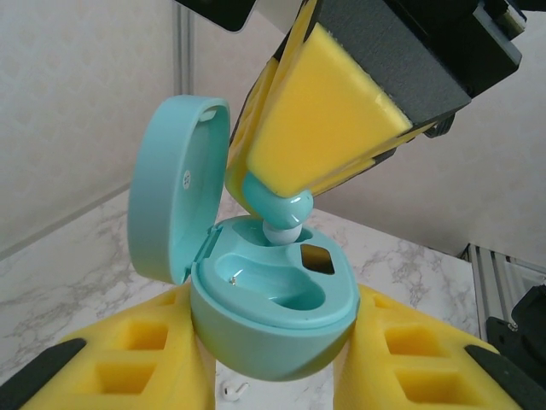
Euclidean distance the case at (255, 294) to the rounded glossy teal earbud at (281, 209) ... 0.03m
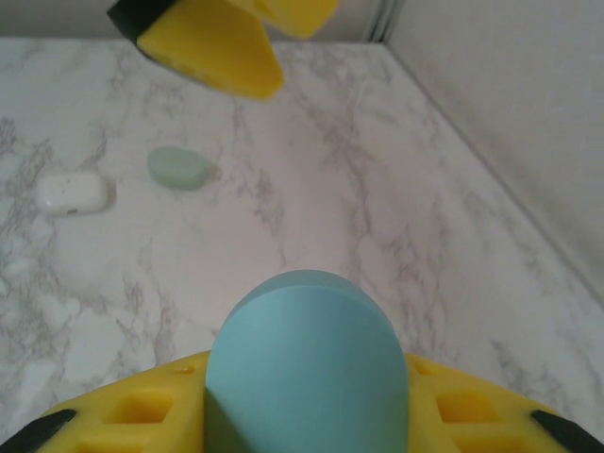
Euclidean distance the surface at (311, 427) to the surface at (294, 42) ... 0.67m
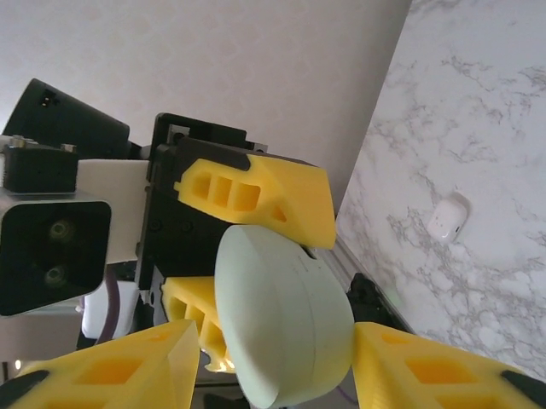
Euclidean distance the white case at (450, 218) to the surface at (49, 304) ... 0.45m
